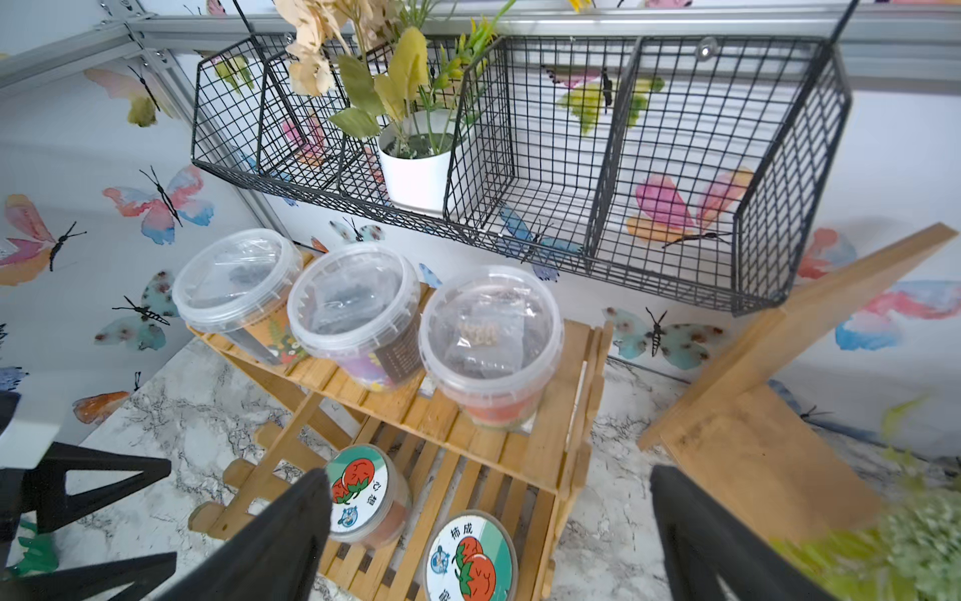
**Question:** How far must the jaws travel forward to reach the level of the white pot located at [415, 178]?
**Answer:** 0.232 m.

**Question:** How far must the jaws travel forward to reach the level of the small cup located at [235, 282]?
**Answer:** 0.122 m.

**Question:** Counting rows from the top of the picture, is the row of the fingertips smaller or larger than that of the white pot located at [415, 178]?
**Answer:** Larger.

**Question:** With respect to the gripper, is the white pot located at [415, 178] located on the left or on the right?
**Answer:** Left.

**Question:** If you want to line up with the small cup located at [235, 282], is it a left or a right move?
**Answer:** Left.

